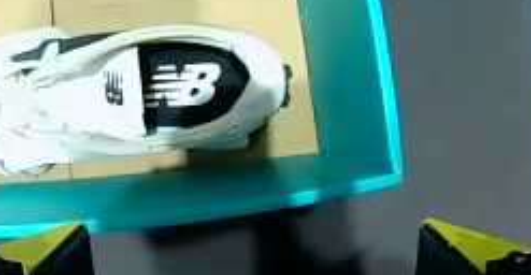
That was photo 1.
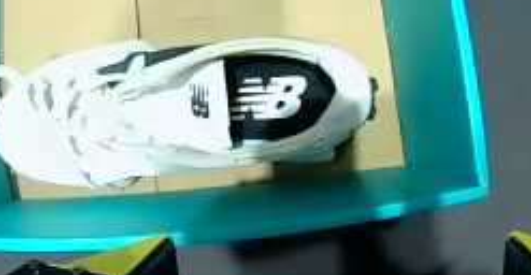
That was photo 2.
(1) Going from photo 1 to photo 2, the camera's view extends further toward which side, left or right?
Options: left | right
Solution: left
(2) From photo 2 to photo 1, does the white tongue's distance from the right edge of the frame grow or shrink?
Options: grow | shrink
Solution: grow
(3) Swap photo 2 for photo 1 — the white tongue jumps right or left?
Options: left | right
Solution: left
